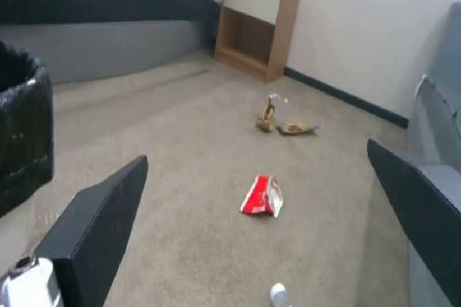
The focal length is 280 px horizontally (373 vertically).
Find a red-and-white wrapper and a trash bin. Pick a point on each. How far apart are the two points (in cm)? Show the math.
Red-and-white wrapper: at (263, 198), depth ≈ 78.4 cm
Trash bin: at (15, 170), depth ≈ 42.3 cm
Offset in the image plane ≈ 43.2 cm
Depth offset = 78.4 − 42.3 = 36.1 cm
Total distance = √(offset in the image plane² + depth offset²) = √(43.2² + 36.1²) = 56.3 cm
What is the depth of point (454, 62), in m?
1.36
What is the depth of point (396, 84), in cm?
165.7
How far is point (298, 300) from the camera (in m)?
0.58
